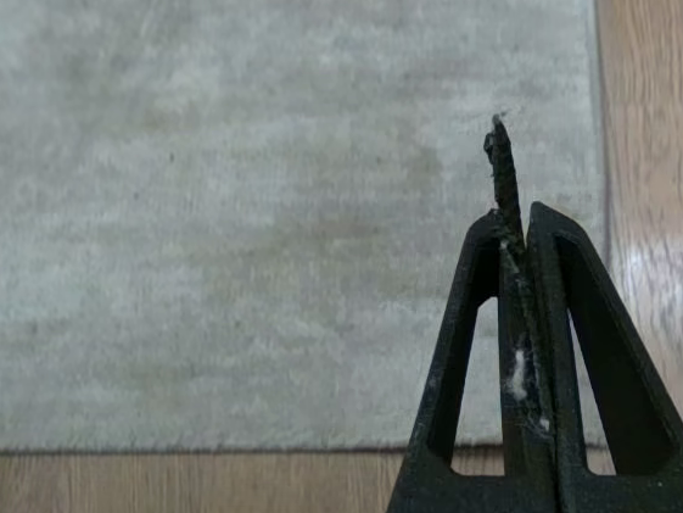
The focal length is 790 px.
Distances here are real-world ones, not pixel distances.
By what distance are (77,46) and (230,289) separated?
32.7cm

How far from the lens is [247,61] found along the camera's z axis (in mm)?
844

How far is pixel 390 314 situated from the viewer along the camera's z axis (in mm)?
724

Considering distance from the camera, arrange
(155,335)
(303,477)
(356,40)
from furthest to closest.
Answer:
(356,40) > (155,335) > (303,477)

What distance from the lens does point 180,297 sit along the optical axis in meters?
0.766

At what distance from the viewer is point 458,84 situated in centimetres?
79.4

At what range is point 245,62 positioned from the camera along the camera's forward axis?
2.765 ft

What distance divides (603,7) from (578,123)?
0.148 metres

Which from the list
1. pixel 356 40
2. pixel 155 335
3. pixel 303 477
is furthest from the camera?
pixel 356 40

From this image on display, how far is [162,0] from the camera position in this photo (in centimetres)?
88.5

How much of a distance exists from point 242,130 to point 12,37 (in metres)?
0.281

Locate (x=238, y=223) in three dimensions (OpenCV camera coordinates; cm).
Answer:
(-9.7, -3.0, 78.3)

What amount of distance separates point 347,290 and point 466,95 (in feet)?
0.765

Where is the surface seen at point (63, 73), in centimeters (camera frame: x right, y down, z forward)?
(-28.4, -18.9, 87.2)

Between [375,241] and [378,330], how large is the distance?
87mm

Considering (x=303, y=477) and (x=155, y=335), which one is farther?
(x=155, y=335)

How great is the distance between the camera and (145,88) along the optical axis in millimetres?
851

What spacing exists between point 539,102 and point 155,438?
48.2cm

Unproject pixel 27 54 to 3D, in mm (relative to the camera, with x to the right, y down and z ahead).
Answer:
(-325, -211, 887)

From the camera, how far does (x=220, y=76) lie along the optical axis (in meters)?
0.843

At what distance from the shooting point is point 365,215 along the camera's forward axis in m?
0.763

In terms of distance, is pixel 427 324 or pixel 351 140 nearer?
pixel 427 324
